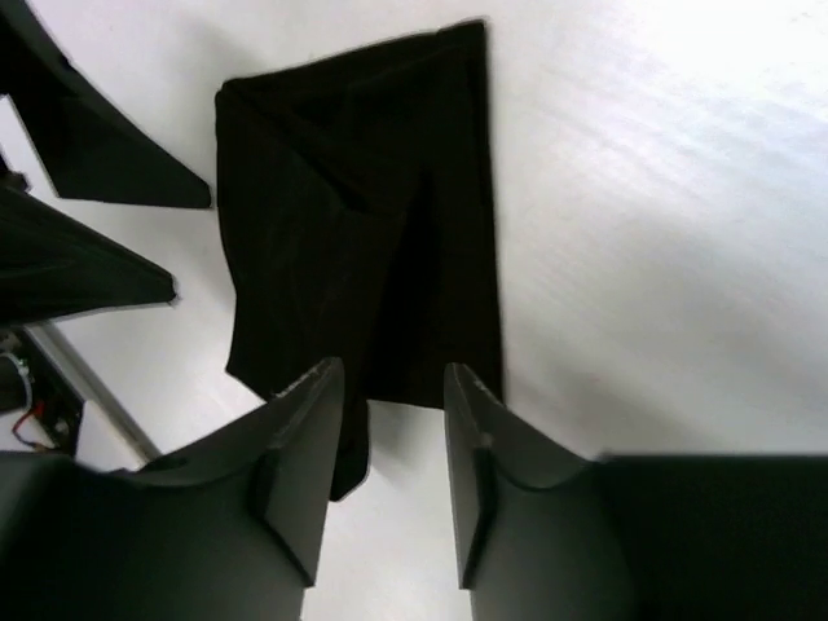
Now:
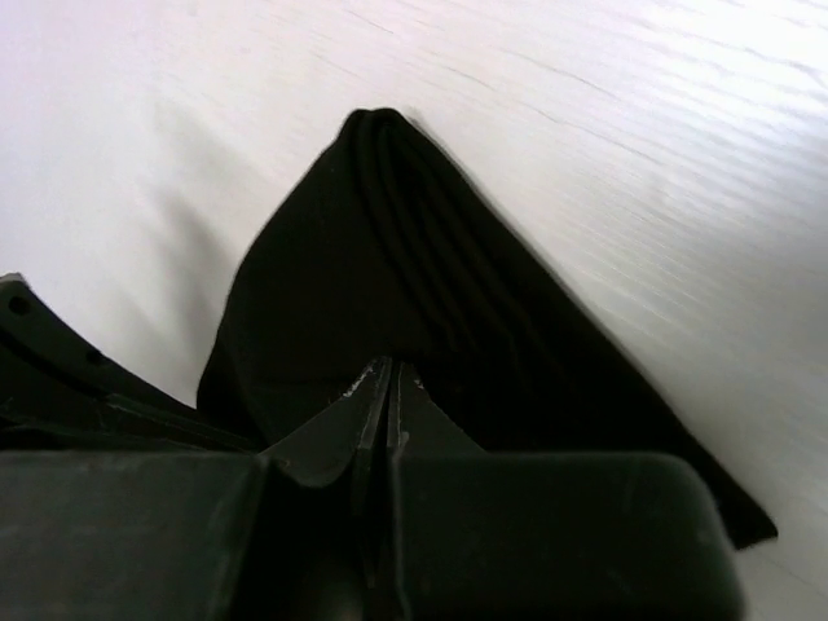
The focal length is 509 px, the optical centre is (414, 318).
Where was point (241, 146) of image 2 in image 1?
out of view
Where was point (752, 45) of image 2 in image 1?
out of view
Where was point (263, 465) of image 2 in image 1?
on the gripper
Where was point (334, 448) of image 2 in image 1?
on the gripper
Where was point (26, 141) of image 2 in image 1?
out of view
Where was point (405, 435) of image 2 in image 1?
on the gripper
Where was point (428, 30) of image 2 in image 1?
out of view
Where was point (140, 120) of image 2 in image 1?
out of view
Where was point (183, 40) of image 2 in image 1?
out of view
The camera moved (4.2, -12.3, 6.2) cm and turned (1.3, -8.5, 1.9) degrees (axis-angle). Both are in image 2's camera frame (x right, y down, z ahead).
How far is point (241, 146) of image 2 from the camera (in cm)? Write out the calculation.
In image 1: out of view, so can't triangulate
Depth ≈ 21.4 cm
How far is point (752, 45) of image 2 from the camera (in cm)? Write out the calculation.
In image 1: out of view, so can't triangulate
Depth ≈ 9.7 cm
